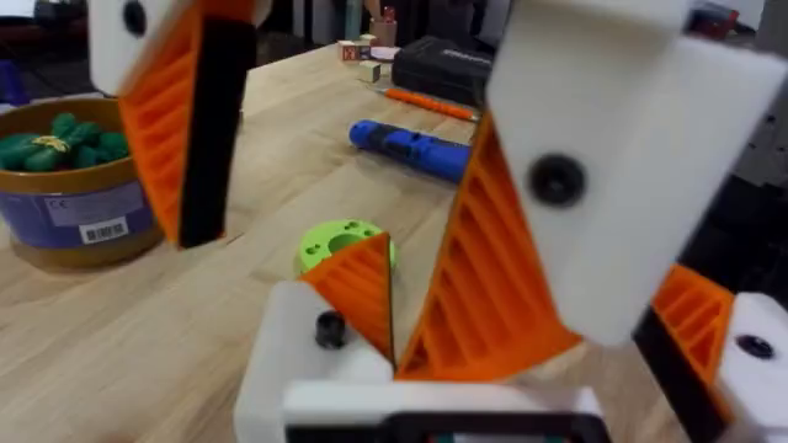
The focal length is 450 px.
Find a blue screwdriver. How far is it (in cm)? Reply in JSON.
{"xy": [413, 147], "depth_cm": 56.1}
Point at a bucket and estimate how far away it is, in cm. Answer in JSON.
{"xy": [74, 211], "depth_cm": 33.1}
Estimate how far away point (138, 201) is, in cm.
36.1
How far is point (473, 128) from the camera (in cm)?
71.4
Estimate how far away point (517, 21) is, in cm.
8.7
